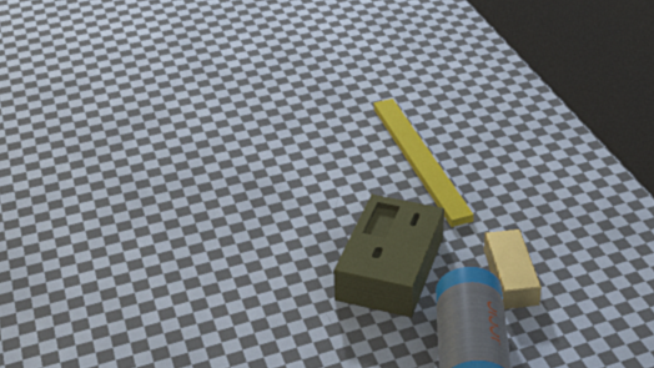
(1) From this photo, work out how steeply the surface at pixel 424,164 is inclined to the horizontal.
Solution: Approximately 1 deg.
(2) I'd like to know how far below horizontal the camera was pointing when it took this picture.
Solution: Approximately 39 deg.
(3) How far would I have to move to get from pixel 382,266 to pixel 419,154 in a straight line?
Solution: Approximately 16.4 centimeters.
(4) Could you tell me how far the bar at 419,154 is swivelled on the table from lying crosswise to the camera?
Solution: Approximately 71 deg.
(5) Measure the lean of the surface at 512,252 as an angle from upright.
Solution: Approximately 90 deg.
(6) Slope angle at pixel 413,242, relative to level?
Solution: Approximately 0 deg.
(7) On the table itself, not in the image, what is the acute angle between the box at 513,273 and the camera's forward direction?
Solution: Approximately 4 deg.
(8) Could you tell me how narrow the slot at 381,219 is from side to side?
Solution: Approximately 1.8 centimeters.
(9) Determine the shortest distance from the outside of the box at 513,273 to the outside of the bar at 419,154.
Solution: Approximately 3.3 centimeters.
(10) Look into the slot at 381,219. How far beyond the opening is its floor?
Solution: Approximately 0.6 centimeters.
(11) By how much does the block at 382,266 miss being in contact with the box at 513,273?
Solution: Approximately 3.3 centimeters.
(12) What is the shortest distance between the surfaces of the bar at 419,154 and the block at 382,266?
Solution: Approximately 1.4 centimeters.
